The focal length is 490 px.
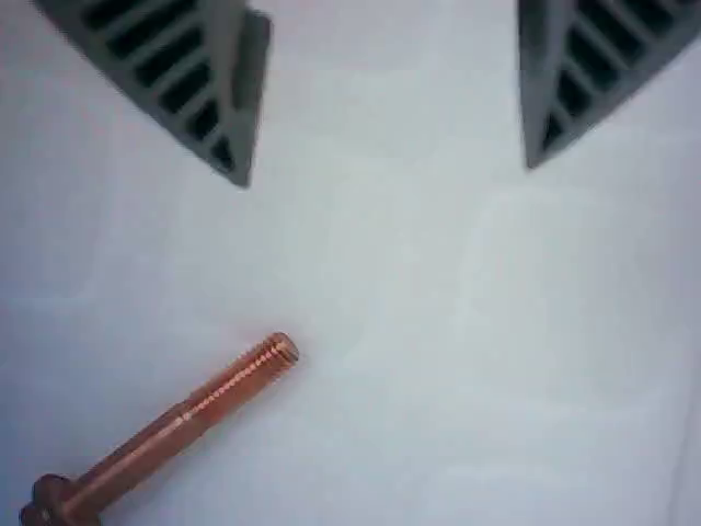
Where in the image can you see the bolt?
(164,433)

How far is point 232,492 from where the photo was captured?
20.0 cm

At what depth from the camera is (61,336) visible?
8.27 inches

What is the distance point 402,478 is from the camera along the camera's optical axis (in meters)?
0.197

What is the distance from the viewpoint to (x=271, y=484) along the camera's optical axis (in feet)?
0.654

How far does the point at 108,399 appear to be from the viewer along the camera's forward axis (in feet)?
0.676

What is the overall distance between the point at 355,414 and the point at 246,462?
0.157 feet

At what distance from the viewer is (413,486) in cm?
19.6

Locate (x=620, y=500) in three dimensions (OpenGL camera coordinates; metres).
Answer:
(0.106, -0.093, -0.194)

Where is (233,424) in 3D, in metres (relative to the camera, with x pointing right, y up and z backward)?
(-0.048, -0.067, -0.204)

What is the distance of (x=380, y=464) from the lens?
0.198 m

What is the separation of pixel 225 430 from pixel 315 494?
0.045 meters

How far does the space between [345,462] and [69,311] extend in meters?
0.132

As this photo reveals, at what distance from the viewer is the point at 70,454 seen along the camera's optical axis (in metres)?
0.204
